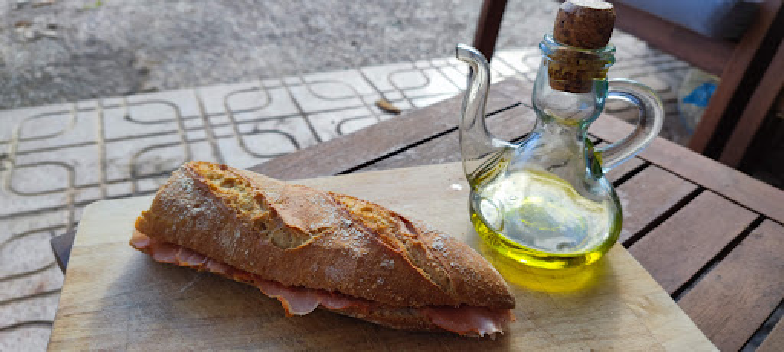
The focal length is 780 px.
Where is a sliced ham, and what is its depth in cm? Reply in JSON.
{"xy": [317, 296], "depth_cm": 41.2}
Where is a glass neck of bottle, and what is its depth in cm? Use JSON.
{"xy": [571, 84], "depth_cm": 41.1}
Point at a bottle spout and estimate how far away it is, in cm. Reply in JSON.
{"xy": [475, 114], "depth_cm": 45.9}
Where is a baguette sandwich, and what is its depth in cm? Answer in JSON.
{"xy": [323, 251], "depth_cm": 41.1}
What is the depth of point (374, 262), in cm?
40.7
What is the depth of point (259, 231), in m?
0.42
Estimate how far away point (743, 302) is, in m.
0.47
